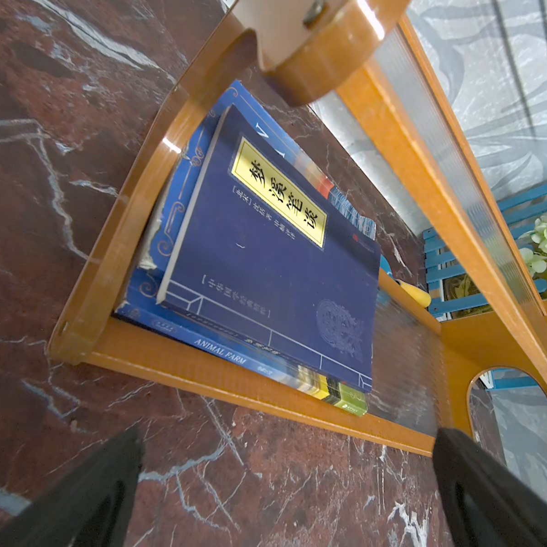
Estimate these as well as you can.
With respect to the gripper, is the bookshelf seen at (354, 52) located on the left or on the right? Right for the bookshelf seen at (354, 52).
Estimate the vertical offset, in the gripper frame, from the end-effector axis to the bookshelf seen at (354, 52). You'd move 0.097 m up.
